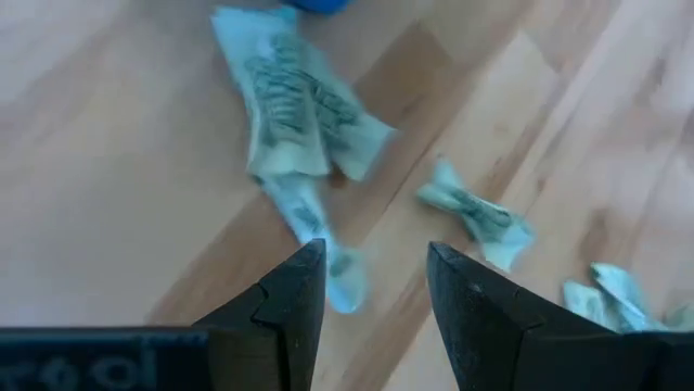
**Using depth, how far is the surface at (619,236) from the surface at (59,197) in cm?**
Roughly 26.6 cm in a straight line.

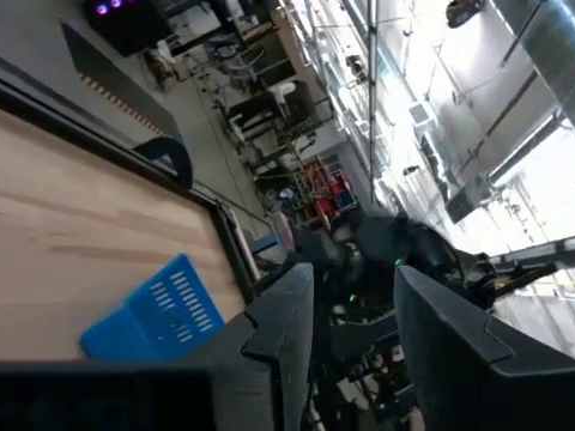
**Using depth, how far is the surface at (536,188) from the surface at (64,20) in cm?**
Roughly 376.7 cm in a straight line.

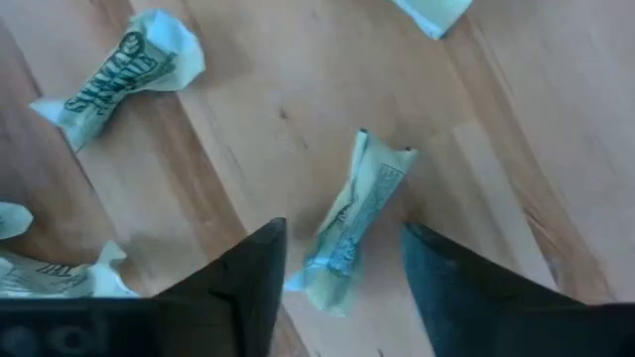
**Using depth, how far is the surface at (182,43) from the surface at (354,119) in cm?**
Roughly 6.1 cm in a straight line.

